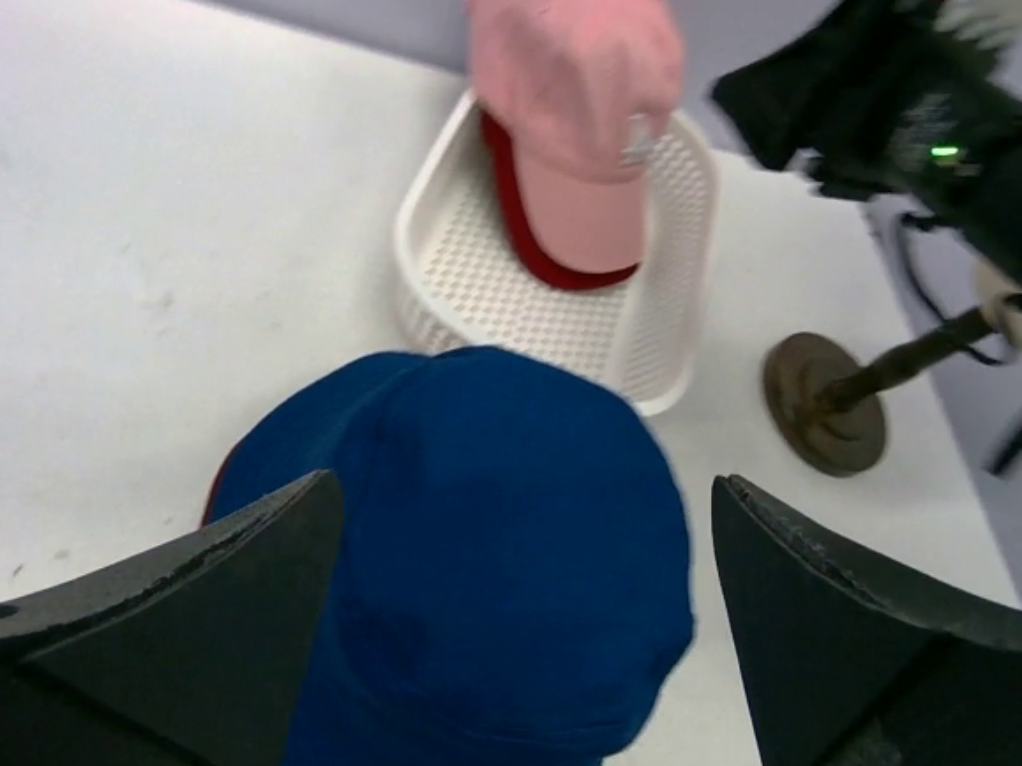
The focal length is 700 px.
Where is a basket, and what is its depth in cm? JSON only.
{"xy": [623, 336], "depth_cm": 61.6}
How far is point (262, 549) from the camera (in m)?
0.108
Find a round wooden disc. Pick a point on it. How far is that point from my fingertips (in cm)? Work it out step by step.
Where the fingertips would meet: at (529, 485), depth: about 14.9 cm
Round wooden disc: at (844, 445), depth: about 67.6 cm
Ahead = object depth - fingertip depth = 67.6 - 14.9 = 52.7 cm
Right of the fingertips: about 29.1 cm
Down from the fingertips: about 2.2 cm
Total distance = sqrt(ahead^2 + right^2 + down^2) = sqrt(52.7^2 + 29.1^2 + 2.2^2) = 60.2 cm
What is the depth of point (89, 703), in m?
0.068
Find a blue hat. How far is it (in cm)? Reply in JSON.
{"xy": [507, 625], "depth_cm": 22.0}
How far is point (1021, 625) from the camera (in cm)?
7.1
